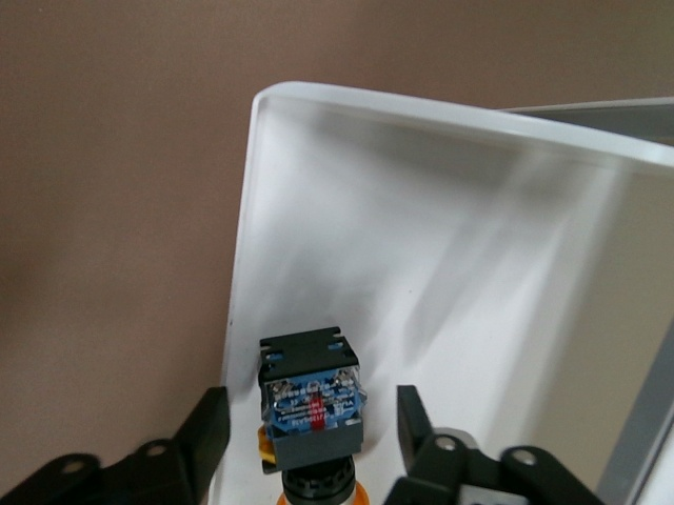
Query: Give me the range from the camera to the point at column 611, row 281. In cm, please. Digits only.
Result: 15.0
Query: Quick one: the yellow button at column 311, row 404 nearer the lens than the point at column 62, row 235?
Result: Yes
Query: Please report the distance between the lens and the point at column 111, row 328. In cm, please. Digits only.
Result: 35.4
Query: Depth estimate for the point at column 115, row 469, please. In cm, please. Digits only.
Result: 11.0
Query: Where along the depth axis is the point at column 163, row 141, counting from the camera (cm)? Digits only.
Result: 31.9
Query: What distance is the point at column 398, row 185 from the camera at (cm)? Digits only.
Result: 16.8
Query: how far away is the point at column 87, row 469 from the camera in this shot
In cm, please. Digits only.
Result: 10.2
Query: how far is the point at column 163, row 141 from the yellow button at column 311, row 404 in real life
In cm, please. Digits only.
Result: 25.9
